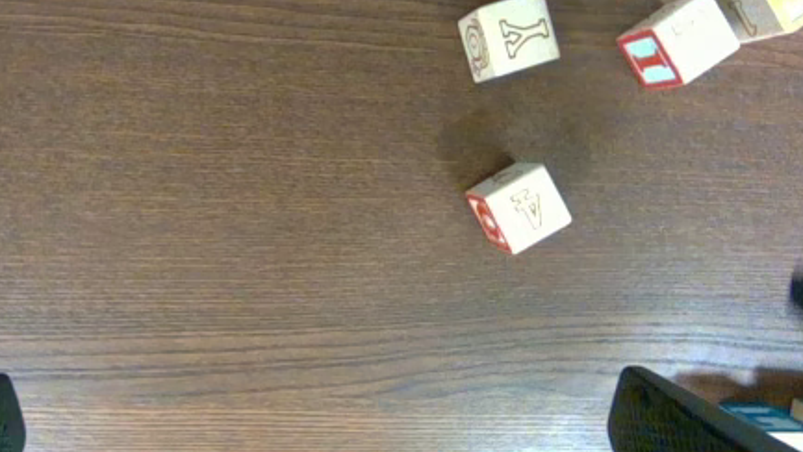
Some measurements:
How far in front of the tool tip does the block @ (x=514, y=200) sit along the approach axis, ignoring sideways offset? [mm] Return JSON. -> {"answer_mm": 164}
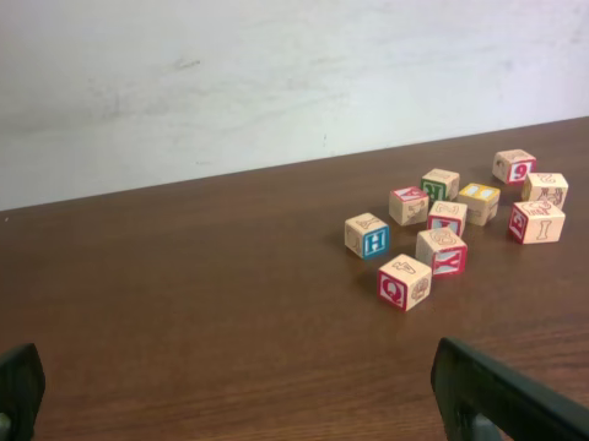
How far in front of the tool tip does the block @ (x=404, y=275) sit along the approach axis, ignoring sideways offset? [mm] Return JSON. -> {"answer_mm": 200}
